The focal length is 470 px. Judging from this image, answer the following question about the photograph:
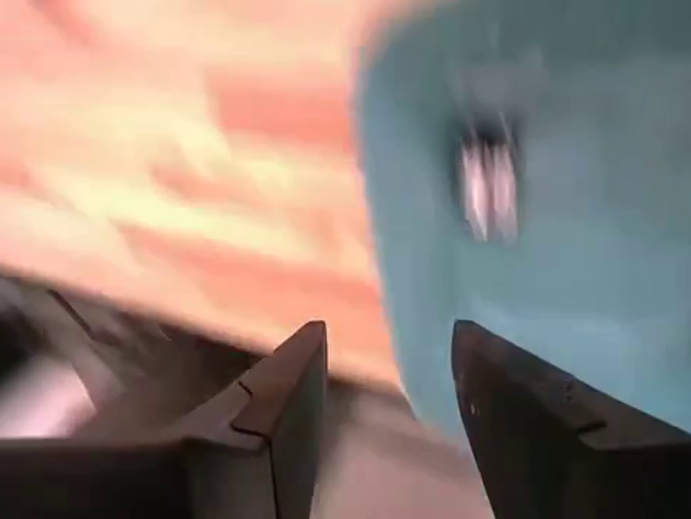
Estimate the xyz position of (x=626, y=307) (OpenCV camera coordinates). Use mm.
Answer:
(146, 25, 238)

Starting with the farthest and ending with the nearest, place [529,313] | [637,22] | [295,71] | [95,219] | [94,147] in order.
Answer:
[95,219]
[94,147]
[529,313]
[295,71]
[637,22]

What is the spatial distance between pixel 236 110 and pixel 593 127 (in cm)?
18.4

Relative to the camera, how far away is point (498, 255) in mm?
251

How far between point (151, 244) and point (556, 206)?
0.968 ft

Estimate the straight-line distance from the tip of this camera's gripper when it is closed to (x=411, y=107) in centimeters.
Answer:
14.7

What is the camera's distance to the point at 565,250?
234mm

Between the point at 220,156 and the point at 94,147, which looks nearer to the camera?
the point at 220,156

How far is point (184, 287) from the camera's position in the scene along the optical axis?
1.271ft

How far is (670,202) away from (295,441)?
206mm

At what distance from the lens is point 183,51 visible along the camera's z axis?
0.846 ft

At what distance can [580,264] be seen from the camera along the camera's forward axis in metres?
0.23

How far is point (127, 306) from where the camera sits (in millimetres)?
445

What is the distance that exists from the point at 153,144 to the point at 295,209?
107 mm

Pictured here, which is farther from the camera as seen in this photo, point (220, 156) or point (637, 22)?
point (220, 156)

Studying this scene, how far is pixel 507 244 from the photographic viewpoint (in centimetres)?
24.5

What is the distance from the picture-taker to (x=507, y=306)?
269mm

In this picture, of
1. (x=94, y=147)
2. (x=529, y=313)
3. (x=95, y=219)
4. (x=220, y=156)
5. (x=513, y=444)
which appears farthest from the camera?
(x=95, y=219)

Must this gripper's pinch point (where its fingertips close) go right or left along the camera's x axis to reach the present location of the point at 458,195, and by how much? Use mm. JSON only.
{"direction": "right", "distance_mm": 46}

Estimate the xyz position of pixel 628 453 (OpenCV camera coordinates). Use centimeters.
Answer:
(3.0, 2.1, 4.9)

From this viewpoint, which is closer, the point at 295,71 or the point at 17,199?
the point at 295,71

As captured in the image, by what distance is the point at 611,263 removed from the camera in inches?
8.99

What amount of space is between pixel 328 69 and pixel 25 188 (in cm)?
31.4

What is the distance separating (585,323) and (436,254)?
3.51 inches

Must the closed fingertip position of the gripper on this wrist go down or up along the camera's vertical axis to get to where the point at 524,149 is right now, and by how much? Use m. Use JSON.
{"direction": "up", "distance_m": 0.069}

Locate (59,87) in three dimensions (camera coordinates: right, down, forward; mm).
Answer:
(-191, -115, 312)

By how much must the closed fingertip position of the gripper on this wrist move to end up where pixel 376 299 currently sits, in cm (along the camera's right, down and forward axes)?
(0.9, 0.8, 19.9)
